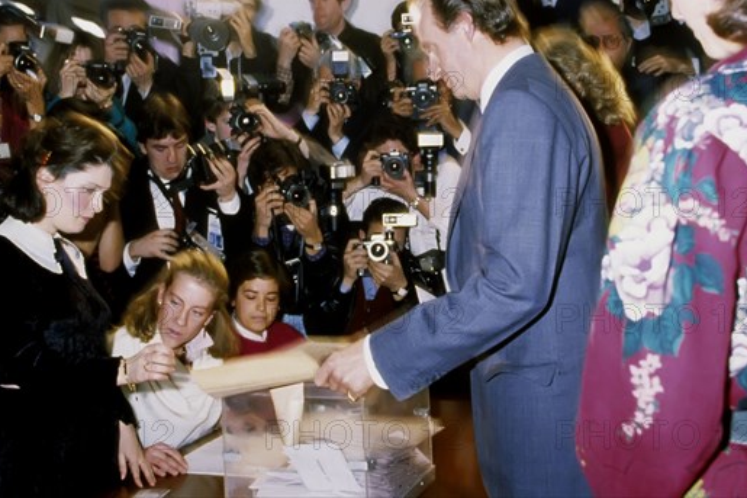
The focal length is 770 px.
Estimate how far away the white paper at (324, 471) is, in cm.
133.3
